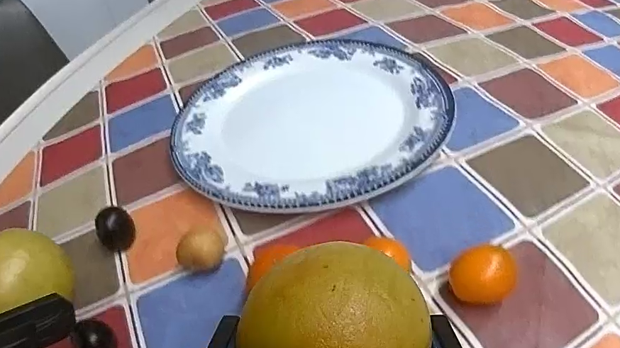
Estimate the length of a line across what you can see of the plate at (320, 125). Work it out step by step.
True span ≈ 21.4 cm
Edges: (170, 150), (453, 103)
Span in the image = √((453 − 170)² + (150 − 103)²) = 287 px
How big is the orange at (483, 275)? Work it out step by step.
True span ≈ 2.9 cm
Edges: (483, 244), (483, 304)
Span in the image = 304 − 244 = 60 px
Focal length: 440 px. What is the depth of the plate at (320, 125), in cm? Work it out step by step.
Distance from the camera = focal length × true span ÷ span in the image = 440 × 21.4 ÷ 287 = 32.8 cm
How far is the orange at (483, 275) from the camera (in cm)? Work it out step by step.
Distance from the camera = focal length × true span ÷ span in the image = 440 × 2.9 ÷ 60 = 21.3 cm
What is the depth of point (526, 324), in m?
0.204
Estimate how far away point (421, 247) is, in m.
0.245
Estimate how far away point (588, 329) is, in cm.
19.6
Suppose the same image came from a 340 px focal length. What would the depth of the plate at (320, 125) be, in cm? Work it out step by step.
Distance from the camera = focal length × true span ÷ span in the image = 340 × 21.4 ÷ 287 = 25.4 cm
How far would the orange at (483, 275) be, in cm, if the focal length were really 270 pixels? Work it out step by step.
Distance from the camera = focal length × true span ÷ span in the image = 270 × 2.9 ÷ 60 = 13.1 cm
